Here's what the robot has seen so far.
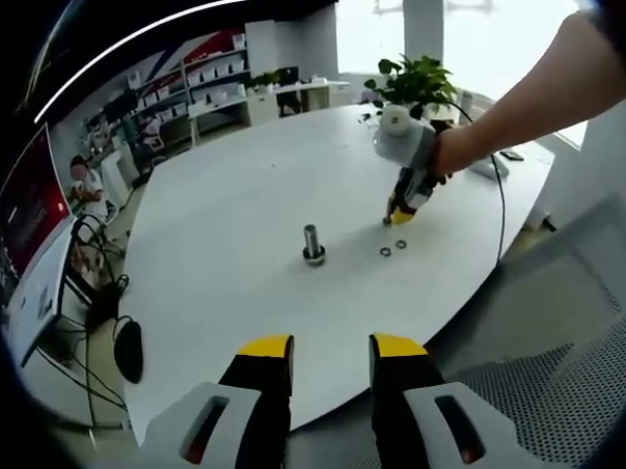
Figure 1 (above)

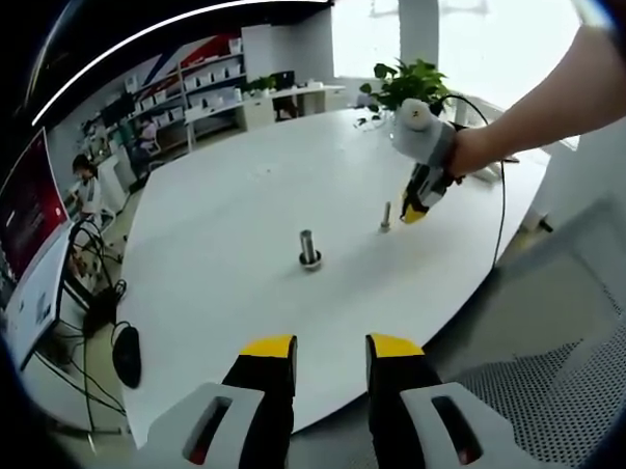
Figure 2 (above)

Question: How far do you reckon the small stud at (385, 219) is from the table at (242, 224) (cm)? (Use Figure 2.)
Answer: ~29cm

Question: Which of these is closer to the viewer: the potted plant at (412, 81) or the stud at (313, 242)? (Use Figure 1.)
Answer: the stud

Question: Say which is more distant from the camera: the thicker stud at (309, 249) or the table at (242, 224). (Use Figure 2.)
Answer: the table

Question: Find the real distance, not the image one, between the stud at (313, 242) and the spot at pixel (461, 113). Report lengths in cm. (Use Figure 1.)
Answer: ~116cm

